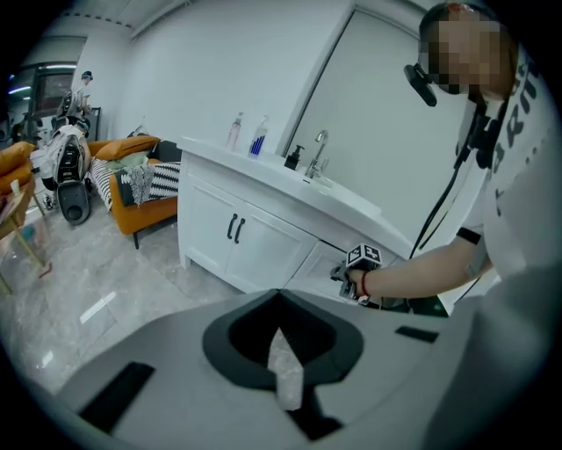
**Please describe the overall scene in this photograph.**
The photograph shows an indoor room with a glossy tiled floor, pale walls and a white cabinet whose countertop holds a faucet and several bottles. An orange sofa with patterned fabric stands to the left, and a person in a white top is on the right, holding a device. Part of a gripper fills the foreground.

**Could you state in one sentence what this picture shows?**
The picture is a wide-angle view, taken from a gripper, of a room with a white vanity cabinet, an orange sofa and a person standing on the right.

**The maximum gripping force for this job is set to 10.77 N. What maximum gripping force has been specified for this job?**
10.77 N

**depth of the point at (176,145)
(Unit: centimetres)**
93.1 centimeters.

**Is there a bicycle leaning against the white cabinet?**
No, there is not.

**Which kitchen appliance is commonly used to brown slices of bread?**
A toaster.

